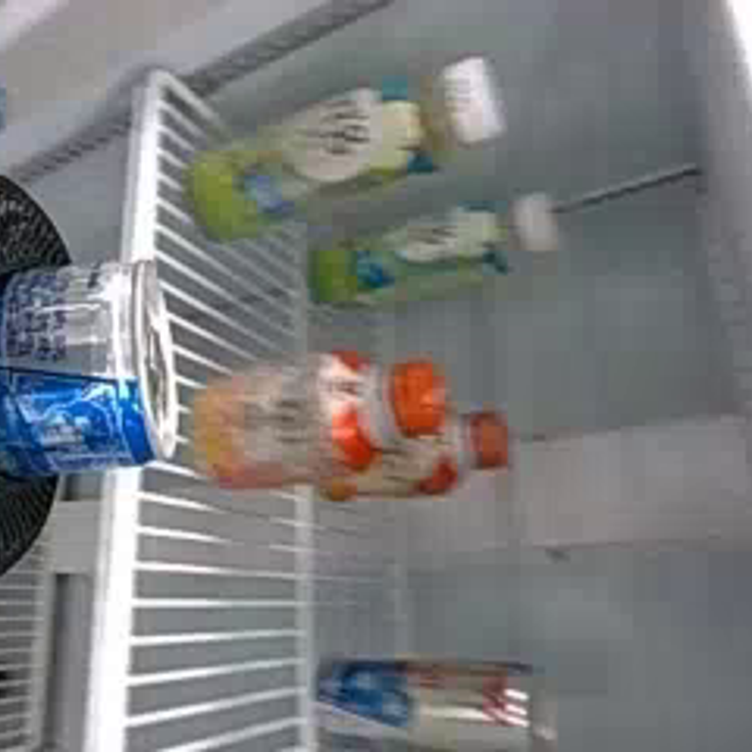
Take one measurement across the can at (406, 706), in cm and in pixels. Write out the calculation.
Physical size ≈ 13.7 cm
Opposite edges: (318, 706), (553, 706)
Size in pixels = 553 - 318 = 235 px
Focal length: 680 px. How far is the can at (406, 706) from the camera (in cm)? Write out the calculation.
Depth = focal length × physical size / size in pixels = 680 × 13.7 / 235 = 39.6 cm
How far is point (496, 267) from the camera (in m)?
0.470
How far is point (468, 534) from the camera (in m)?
0.563
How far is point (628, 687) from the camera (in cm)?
48.0
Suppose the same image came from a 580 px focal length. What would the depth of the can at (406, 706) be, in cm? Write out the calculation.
Depth = focal length × physical size / size in pixels = 580 × 13.7 / 235 = 33.8 cm
